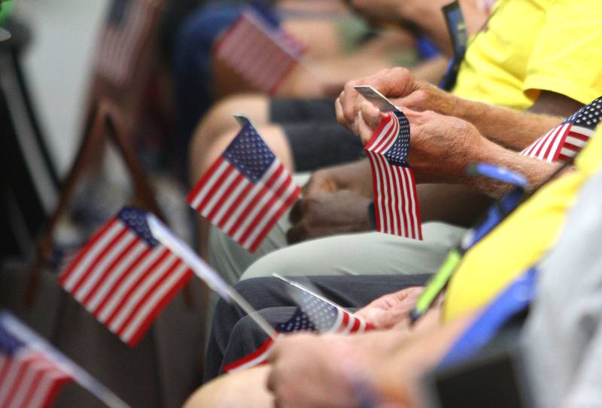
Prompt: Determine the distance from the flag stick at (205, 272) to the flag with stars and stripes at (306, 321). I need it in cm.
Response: about 13 cm

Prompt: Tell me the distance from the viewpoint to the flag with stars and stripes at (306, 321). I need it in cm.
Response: about 156 cm

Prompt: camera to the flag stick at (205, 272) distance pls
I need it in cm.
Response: about 156 cm

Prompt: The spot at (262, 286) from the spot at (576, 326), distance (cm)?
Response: about 56 cm

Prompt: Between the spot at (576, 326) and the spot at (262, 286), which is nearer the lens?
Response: the spot at (576, 326)

